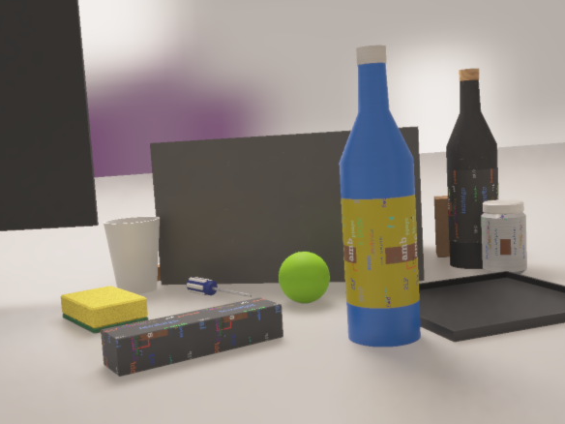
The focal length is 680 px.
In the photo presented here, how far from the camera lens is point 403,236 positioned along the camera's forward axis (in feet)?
2.243

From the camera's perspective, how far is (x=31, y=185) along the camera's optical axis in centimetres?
100.6

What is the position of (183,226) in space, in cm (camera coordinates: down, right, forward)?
(2.1, -15.2, 104.2)

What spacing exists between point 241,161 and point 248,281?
0.181 metres

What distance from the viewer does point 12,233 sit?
1865 mm

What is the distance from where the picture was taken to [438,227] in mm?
1145

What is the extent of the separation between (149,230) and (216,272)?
4.80 inches

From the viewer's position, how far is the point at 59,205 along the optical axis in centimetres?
100.9

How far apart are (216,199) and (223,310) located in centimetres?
32.5

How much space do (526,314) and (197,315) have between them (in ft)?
1.200

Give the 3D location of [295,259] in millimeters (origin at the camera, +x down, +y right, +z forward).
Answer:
(61, 16, 871)

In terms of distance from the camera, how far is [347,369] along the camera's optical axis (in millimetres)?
632

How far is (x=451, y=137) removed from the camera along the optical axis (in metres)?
1.049

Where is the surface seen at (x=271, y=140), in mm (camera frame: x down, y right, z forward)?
(-104, -16, 1000)

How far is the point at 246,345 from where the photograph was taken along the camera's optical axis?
0.720 metres

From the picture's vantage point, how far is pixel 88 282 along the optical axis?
111.8 centimetres

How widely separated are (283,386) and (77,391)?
187mm
